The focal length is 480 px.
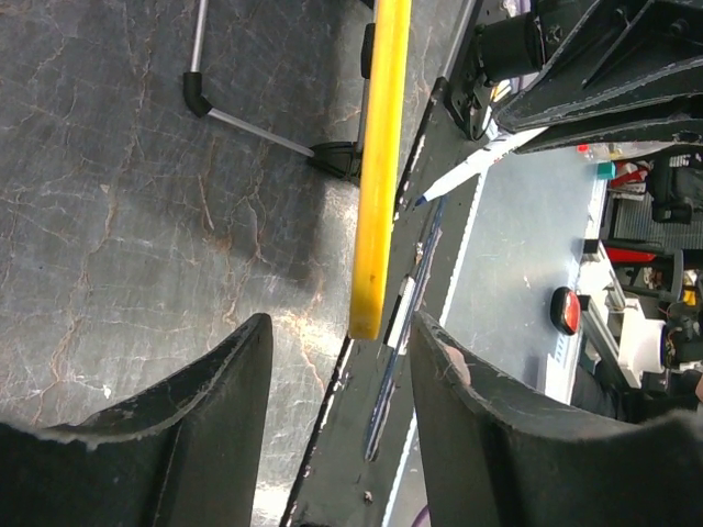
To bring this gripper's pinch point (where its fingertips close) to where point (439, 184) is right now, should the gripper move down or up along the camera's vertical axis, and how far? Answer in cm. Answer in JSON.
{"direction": "up", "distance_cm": 6.0}

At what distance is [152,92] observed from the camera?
10.27 inches

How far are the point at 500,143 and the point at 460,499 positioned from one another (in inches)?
7.62

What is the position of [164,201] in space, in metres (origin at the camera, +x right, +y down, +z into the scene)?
(-0.106, -0.035, 0.268)

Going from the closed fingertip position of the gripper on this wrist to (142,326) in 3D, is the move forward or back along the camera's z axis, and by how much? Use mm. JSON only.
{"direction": "forward", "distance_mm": 110}

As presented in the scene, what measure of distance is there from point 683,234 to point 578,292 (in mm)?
3490

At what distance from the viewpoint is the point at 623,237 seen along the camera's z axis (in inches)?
156.41

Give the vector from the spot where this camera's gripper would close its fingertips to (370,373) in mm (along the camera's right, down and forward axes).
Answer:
(20, 76, 259)

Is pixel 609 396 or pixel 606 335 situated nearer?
pixel 606 335

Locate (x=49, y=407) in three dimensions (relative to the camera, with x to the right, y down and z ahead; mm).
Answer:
(-145, 70, 225)

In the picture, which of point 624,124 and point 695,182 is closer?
point 624,124

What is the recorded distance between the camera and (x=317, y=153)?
13.82 inches

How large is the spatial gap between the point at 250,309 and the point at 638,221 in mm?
4291

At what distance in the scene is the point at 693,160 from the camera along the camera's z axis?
345.5cm

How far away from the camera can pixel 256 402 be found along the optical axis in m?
0.12

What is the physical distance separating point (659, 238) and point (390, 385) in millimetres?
4083

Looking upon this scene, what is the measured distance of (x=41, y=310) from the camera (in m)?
0.22

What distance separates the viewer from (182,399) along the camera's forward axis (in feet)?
0.27

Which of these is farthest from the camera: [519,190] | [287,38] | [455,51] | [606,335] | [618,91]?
[606,335]

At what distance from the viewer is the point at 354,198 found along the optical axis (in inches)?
15.39

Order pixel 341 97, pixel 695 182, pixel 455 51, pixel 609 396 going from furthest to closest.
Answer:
pixel 695 182 → pixel 609 396 → pixel 455 51 → pixel 341 97

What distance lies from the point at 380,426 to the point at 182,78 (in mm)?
309

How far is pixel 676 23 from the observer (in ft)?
0.67

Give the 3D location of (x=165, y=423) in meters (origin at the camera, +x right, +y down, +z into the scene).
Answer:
(-0.027, 0.023, 0.068)

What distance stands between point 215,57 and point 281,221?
0.11m

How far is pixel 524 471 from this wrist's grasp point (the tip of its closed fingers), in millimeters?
98

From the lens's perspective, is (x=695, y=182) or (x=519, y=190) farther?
(x=695, y=182)
